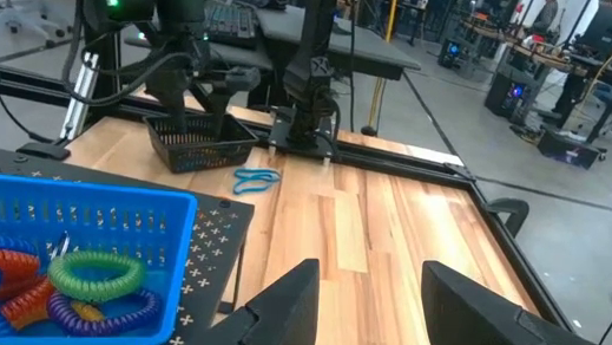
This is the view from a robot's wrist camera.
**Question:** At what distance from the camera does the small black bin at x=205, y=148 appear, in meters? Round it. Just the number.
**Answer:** 0.60

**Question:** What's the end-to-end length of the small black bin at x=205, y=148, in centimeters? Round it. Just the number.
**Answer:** 16

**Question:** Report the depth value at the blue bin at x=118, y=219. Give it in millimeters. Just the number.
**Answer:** 236

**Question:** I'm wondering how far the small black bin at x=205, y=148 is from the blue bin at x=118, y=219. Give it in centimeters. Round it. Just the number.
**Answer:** 39

